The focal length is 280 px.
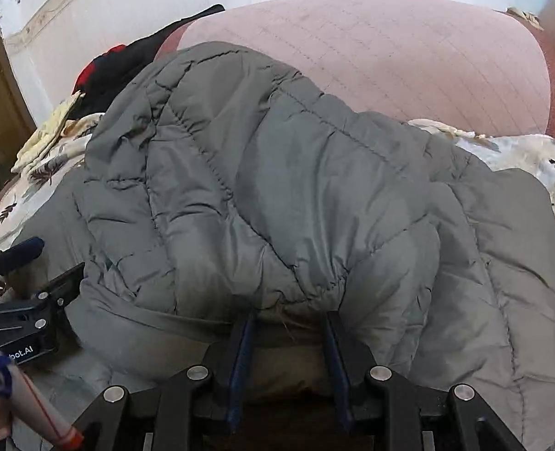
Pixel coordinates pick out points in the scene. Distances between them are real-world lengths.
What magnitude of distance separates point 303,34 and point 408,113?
0.19 metres

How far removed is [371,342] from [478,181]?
132mm

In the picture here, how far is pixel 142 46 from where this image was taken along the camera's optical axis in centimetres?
53.0

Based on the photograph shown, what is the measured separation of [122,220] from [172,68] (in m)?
0.10

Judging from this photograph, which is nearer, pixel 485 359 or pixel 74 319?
pixel 485 359

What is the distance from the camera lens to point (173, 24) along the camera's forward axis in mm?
540

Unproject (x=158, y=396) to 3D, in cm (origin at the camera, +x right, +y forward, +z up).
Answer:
(-3.6, 6.6, -4.9)

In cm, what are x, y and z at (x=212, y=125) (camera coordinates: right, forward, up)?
(-3.6, 14.9, 5.6)

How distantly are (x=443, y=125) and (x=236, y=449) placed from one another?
429 mm

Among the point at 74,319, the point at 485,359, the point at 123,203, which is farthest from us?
the point at 123,203

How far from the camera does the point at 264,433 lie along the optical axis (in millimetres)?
96

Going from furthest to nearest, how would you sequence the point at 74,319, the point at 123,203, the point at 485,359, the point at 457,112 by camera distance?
the point at 457,112 > the point at 123,203 > the point at 74,319 > the point at 485,359

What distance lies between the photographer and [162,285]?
0.387 feet

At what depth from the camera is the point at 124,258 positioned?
0.13m

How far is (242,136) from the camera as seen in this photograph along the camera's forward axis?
0.482ft

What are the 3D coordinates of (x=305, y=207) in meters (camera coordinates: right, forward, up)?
(0.012, 0.125, 0.008)

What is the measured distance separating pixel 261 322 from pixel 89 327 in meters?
0.09

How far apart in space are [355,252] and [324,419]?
0.235 feet

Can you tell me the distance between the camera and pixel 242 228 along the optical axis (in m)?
0.13

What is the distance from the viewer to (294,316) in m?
0.11

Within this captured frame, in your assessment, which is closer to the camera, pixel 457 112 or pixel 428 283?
pixel 428 283

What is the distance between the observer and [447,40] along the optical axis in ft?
0.92

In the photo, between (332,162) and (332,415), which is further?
(332,162)
